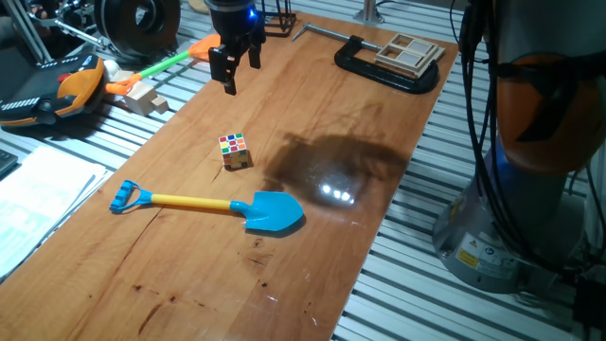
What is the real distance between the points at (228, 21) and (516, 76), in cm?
44.1
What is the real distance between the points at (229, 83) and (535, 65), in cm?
49.2
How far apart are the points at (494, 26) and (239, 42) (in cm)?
41.6
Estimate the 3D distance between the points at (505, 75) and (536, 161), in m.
0.107
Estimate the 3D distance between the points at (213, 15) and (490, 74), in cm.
43.9
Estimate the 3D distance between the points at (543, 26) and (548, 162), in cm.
15.2
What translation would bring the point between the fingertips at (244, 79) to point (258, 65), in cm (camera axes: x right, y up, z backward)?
2.5, 3.0, -1.9
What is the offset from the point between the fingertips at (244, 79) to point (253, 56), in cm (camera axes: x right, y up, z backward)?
1.5, 4.6, -0.9
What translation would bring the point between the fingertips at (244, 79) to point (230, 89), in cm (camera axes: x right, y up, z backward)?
-1.9, -2.9, 4.7
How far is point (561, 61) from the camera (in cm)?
45.8
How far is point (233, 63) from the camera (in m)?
0.760
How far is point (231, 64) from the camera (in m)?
0.761
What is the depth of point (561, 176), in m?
0.508
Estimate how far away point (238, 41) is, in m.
0.751
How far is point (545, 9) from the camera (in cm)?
45.0
